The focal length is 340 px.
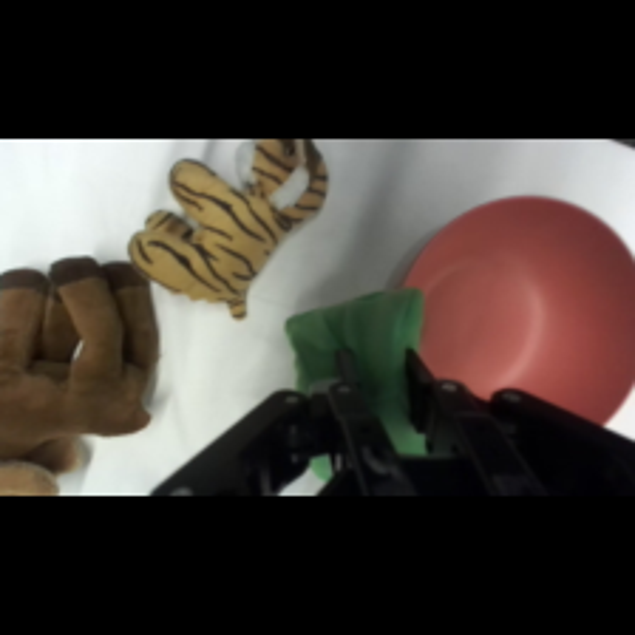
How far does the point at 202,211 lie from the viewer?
20.9 centimetres

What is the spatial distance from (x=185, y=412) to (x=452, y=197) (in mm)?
280

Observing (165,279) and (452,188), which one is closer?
(165,279)

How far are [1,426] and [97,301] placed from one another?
0.105 metres

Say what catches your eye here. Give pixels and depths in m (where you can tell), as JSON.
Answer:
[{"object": "green triangle", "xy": [358, 344]}, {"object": "brown plush toy", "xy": [72, 355]}, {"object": "striped tiger toy", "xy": [233, 228], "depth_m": 0.213}, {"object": "pink bowl", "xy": [540, 304], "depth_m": 0.279}]

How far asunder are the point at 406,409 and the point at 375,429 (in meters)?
0.061

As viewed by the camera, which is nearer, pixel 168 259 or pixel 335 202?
pixel 168 259

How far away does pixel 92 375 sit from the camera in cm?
22.4

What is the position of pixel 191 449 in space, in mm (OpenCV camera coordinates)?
(-106, 106, 285)

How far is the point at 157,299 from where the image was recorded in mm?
271

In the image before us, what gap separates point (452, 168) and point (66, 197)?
301mm

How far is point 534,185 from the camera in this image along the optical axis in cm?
28.0

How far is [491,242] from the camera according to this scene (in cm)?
25.9

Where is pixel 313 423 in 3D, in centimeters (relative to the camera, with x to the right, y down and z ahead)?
(-0.2, 3.4, 11.4)

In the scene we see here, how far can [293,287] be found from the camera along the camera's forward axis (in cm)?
27.7

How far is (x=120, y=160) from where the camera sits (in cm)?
26.2

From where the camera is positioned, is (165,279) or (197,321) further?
(197,321)

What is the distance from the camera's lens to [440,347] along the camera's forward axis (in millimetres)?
279
